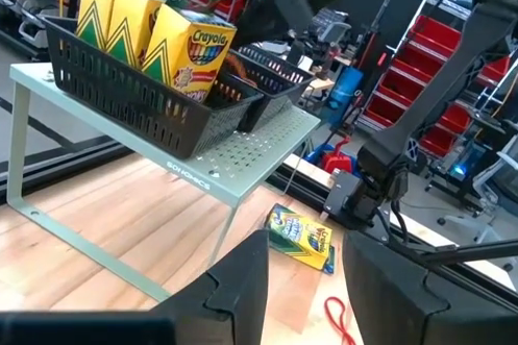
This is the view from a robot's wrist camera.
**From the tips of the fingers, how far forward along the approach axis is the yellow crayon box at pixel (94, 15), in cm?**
19.6 centimeters forward.

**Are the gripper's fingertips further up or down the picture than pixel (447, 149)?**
The gripper's fingertips are further down in the picture.

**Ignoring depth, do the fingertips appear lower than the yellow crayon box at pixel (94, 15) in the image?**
Yes.

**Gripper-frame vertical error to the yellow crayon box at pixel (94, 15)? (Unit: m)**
It's 0.095 meters up in the gripper's frame.

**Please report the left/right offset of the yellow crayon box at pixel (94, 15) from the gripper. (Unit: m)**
Close to 0.154 meters to the left.

